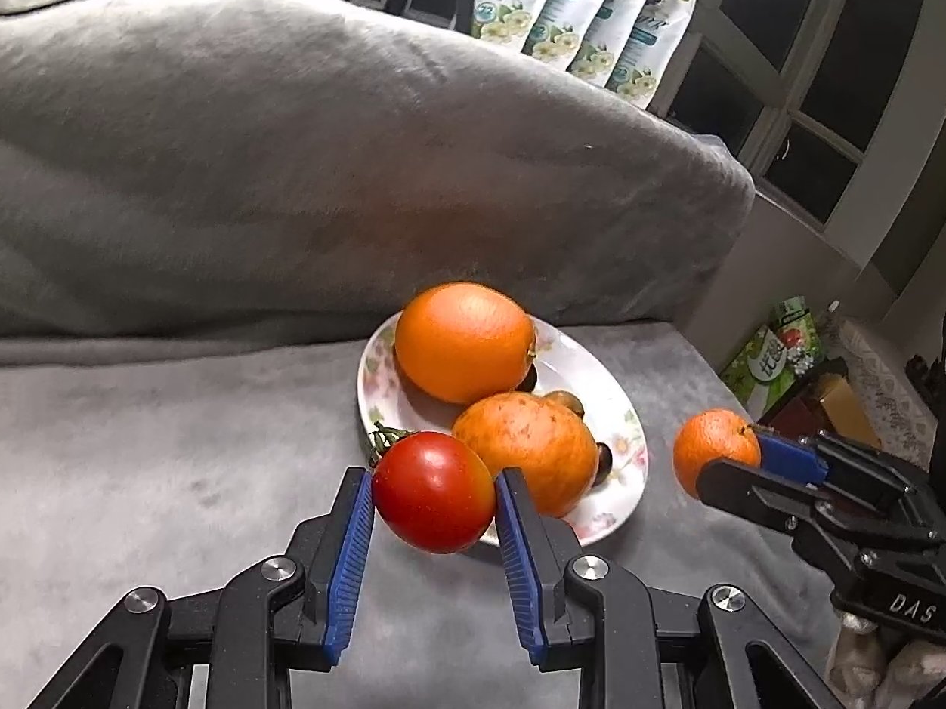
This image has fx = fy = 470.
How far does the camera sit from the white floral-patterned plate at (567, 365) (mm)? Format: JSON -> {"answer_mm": 315}
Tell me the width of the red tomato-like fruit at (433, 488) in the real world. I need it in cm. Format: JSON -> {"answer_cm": 3}
